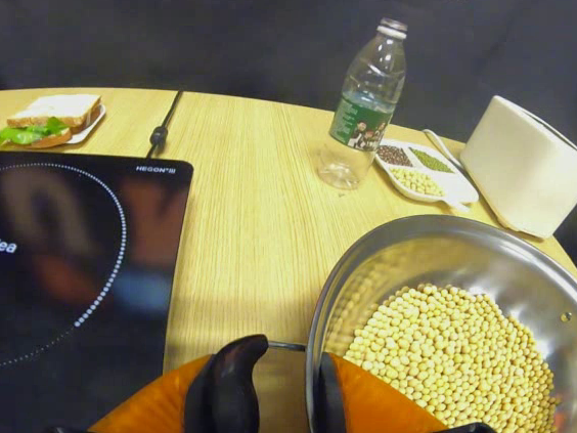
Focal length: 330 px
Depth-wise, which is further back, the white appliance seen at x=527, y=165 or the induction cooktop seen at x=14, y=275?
the white appliance
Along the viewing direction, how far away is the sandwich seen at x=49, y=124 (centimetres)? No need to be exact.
29 centimetres
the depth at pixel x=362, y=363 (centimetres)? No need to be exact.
16 centimetres
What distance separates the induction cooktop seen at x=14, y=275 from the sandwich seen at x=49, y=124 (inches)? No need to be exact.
10 inches
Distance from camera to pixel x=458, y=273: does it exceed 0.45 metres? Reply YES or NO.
NO
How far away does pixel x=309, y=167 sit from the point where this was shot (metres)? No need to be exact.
0.40 metres
